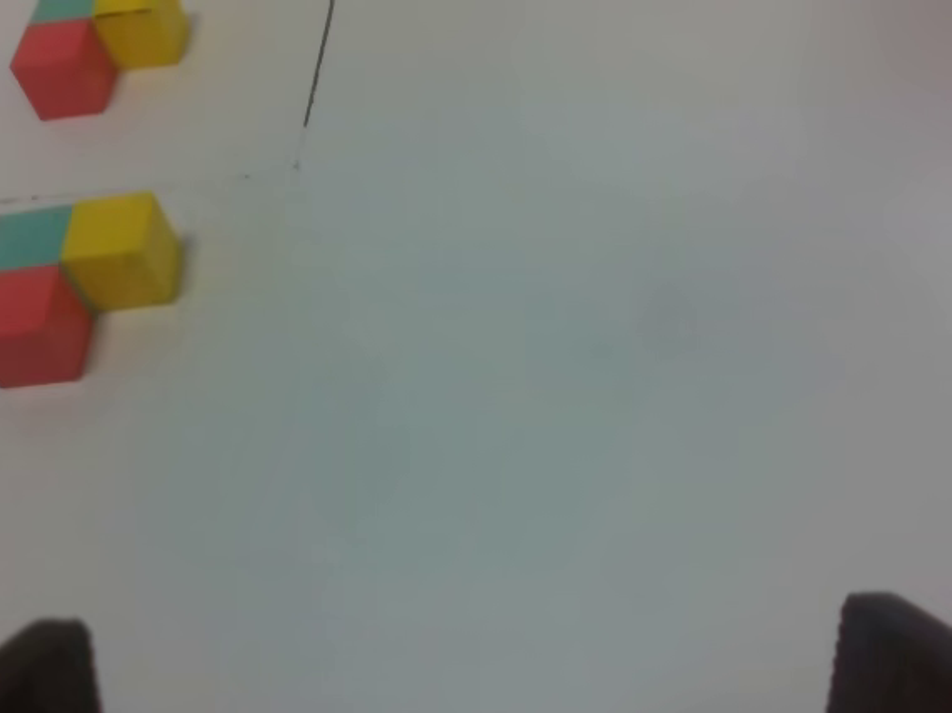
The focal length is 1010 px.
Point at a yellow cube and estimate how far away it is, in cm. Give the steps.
Position in the image: (120, 249)
Endpoints: (62, 260), (179, 244)
Size in pixels = sqrt((179 - 62)^2 + (260 - 244)^2) = 118 px
Actual size ≈ 5.9 cm
Depth = focal length * actual size / size in pixels = 1010 * 5.9 / 118 = 50.5 cm
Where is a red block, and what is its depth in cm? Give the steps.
Position in the image: (27, 324)
Endpoints: (19, 270), (32, 384)
Size in pixels = sqrt((32 - 19)^2 + (384 - 270)^2) = 115 px
Actual size ≈ 5.4 cm
Depth = focal length * actual size / size in pixels = 1010 * 5.4 / 115 = 47.4 cm
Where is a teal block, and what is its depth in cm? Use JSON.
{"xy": [27, 240], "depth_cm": 49.7}
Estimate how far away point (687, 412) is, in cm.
42.4
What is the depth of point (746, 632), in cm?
36.4
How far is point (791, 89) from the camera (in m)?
0.535
